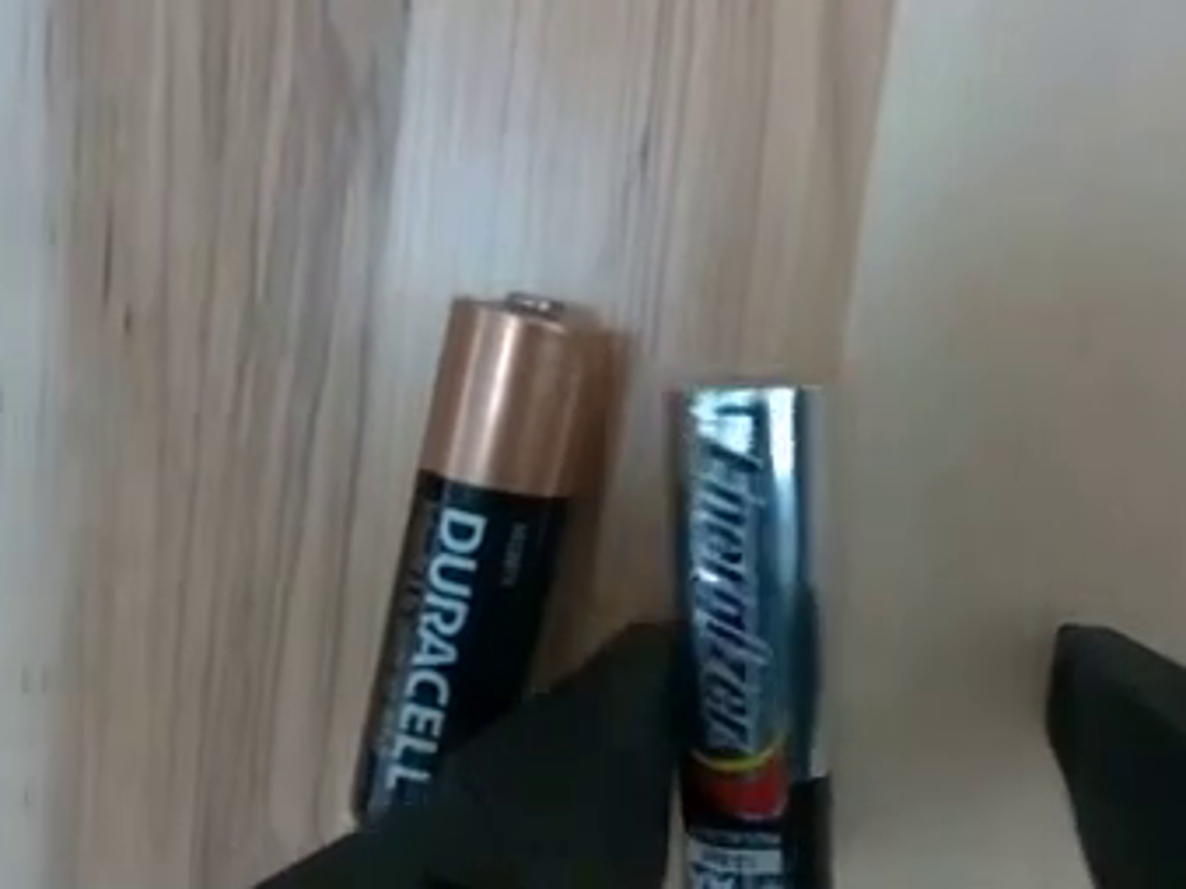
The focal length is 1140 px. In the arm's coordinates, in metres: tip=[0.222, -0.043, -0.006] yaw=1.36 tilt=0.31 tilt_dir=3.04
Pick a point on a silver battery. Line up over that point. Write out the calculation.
Silver battery: at (753, 652)
Spot straight below the gripper: (860, 691)
Gap right in the picture ≈ -0.010 m
Gap up in the picture ≈ 0.007 m
Picture right, in the arm's axes = (cos(yaw), sin(yaw)) = (cos(1.36), sin(1.36)) = (0.209, 0.978)
Picture up, in the arm's axes = (-sin(yaw), cos(yaw)) = (-0.978, 0.209)
Move = gap right · picture right + gap up · picture up = -0.010 · (0.209, 0.978) + 0.007 · (-0.978, 0.209) = (-0.009, -0.008) m
New position = tip + move = (0.222, -0.043) + (-0.009, -0.008) = (0.213, -0.051) m
Length of the move = √((-0.009)² + (-0.008)²) = 0.012 m
Lined up before the move (within 0.02 m)? 0.012 < 0.02, so yes
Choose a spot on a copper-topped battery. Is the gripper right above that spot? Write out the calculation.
Copper-topped battery: at (467, 554)
Spot straight below the gripper: (860, 691)
Gap right in the picture ≈ -0.034 m
Gap up in the picture ≈ 0.014 m
Picture right, in the arm's axes = (cos(yaw), sin(yaw)) = (cos(1.36), sin(1.36)) = (0.209, 0.978)
Picture up, in the arm's axes = (-sin(yaw), cos(yaw)) = (-0.978, 0.209)
Move = gap right · picture right + gap up · picture up = -0.034 · (0.209, 0.978) + 0.014 · (-0.978, 0.209) = (-0.021, -0.030) m
New position = tip + move = (0.222, -0.043) + (-0.021, -0.030) = (0.201, -0.073) m
Length of the move = √((-0.021)² + (-0.030)²) = 0.037 m
Lined up (within 0.02 m)? 0.037 ≥ 0.02, so no
